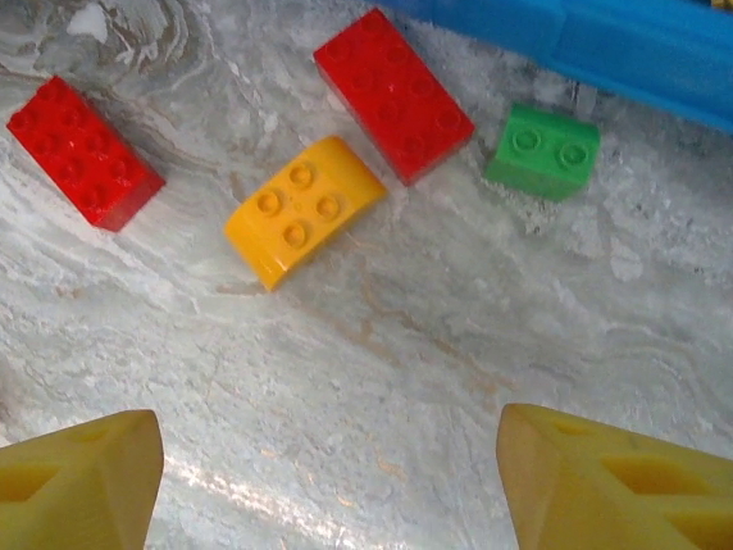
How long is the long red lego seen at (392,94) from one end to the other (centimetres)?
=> About 6.4 centimetres.
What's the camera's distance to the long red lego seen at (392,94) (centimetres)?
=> Approximately 19.1 centimetres.
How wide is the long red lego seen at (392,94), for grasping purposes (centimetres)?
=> 3.2 centimetres
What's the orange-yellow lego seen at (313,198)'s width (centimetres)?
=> Best guess: 3.1 centimetres.
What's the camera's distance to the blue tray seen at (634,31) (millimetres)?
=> Approximately 147 millimetres.
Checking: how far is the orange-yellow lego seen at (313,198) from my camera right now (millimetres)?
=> Depth: 189 millimetres.
